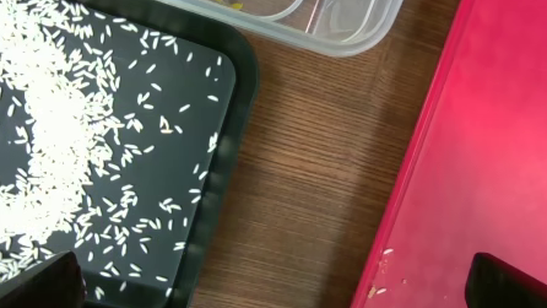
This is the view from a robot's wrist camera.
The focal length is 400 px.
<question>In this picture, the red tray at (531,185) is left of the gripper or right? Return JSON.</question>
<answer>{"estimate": "right"}</answer>
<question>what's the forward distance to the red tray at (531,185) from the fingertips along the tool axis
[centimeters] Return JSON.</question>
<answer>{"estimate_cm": 15.0}</answer>
